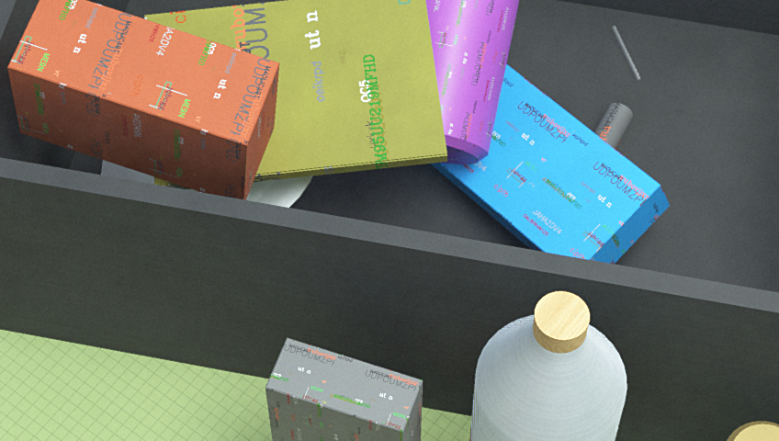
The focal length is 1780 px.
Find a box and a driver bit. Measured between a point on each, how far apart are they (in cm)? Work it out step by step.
Box: pixel (558, 180), depth ≈ 130.3 cm
Driver bit: pixel (626, 53), depth ≈ 144.0 cm
Gap across the image ≈ 12.6 cm
Depth gap = 144.0 - 130.3 = 13.7 cm
Straight-line distance = sqrt(gap across the image^2 + depth gap^2) = sqrt(12.6^2 + 13.7^2) = 18.6 cm
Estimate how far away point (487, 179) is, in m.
1.32
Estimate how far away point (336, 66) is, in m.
1.24
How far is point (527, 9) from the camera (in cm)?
146.8
